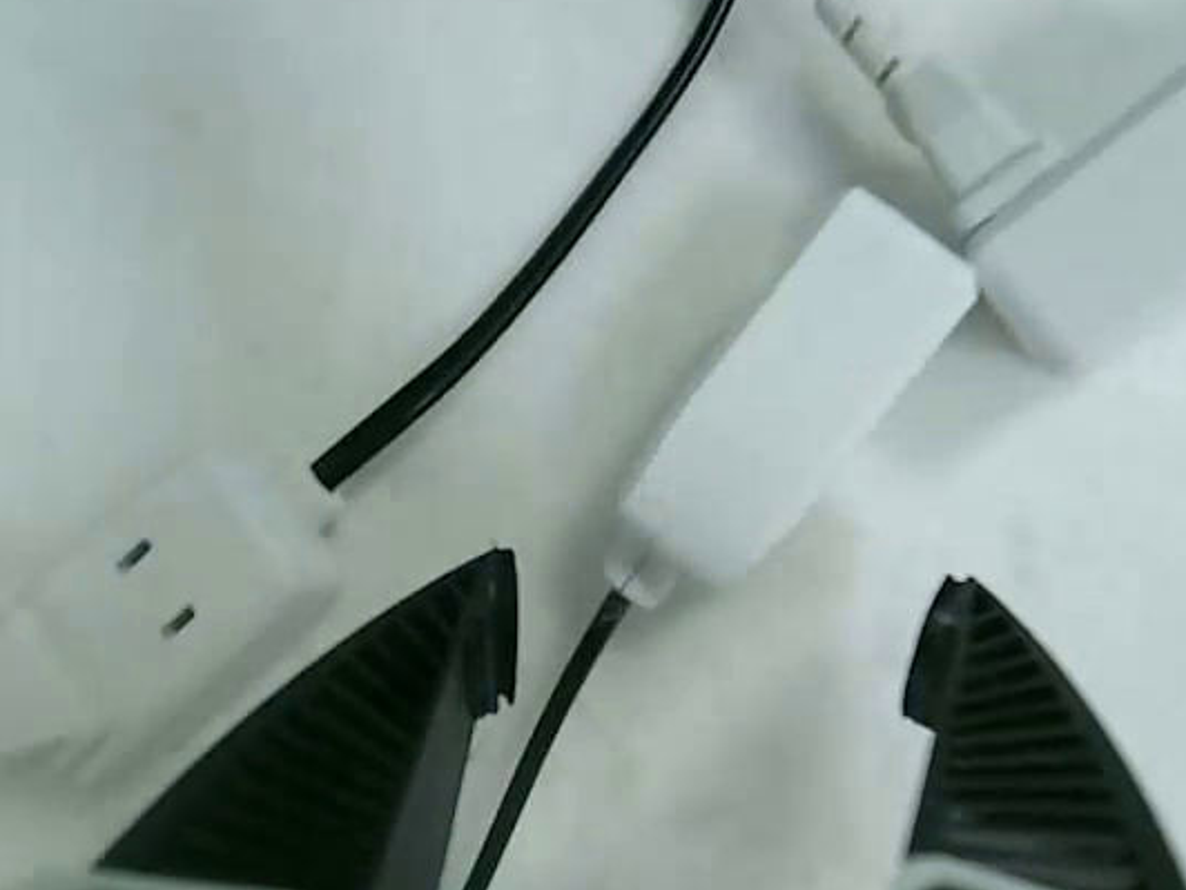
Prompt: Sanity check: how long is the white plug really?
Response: I'd say 5.2 cm.

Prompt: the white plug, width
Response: Around 2.0 cm, I'd say.

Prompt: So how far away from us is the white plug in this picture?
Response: Approximately 12.5 cm.

